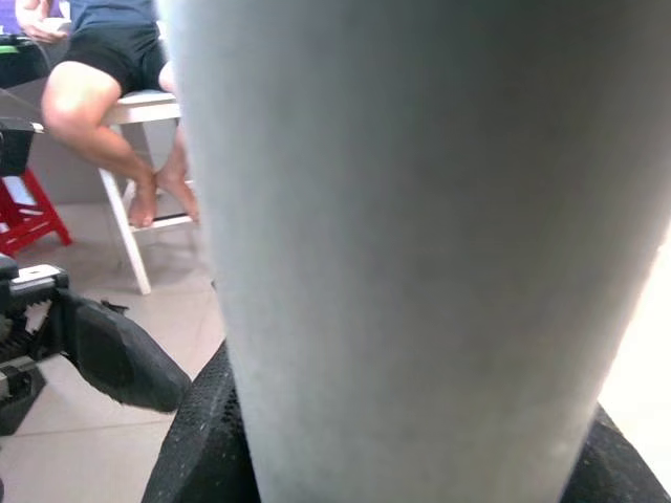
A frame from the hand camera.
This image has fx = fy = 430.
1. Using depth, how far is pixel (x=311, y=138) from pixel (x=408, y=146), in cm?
Close to 1.0 cm.
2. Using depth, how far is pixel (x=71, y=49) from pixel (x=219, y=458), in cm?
Close to 119.2 cm.
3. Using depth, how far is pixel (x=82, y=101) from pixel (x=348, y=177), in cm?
Close to 111.3 cm.
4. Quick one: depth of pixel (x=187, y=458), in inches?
The depth is 2.3 in.
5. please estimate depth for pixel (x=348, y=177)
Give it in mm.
43 mm or so.
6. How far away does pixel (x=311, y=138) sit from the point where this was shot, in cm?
It's roughly 4.3 cm from the lens.
